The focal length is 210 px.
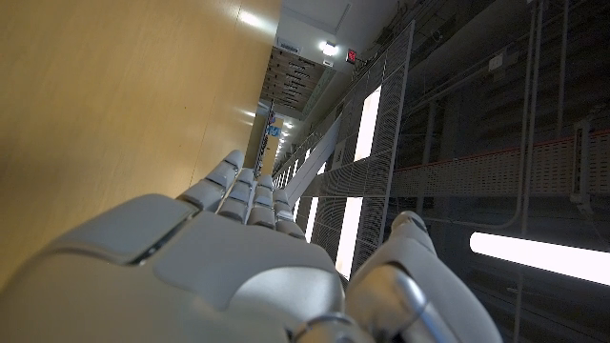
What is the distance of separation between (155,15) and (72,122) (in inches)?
3.76

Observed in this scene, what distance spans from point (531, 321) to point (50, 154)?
116.96 inches

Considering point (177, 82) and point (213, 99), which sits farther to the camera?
point (213, 99)

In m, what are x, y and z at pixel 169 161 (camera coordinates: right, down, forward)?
(-0.147, -0.016, 0.236)

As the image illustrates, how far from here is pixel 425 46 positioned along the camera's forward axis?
3683 millimetres

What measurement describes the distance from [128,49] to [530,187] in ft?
7.313

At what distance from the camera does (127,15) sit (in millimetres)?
133

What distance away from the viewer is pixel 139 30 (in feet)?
0.482

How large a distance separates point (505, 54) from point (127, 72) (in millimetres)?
3334

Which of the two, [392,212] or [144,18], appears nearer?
[144,18]

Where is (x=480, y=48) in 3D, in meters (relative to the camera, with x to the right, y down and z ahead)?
(2.247, -1.483, 2.635)

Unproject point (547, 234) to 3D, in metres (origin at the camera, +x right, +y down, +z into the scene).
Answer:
(1.945, 0.425, 1.665)

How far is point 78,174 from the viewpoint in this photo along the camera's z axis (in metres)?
0.128

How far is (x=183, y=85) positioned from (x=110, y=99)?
0.328 ft

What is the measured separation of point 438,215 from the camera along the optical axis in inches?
95.86

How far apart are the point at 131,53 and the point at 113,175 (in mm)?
81

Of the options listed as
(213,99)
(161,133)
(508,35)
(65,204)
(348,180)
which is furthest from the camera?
(348,180)

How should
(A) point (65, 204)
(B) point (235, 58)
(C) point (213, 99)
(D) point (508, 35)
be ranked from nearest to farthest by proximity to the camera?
(A) point (65, 204) < (C) point (213, 99) < (B) point (235, 58) < (D) point (508, 35)

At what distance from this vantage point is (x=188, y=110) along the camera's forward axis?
0.252 metres

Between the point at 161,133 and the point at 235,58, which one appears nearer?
the point at 161,133

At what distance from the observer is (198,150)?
32.0 cm

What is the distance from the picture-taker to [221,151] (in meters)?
0.459

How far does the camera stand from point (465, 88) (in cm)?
283.5
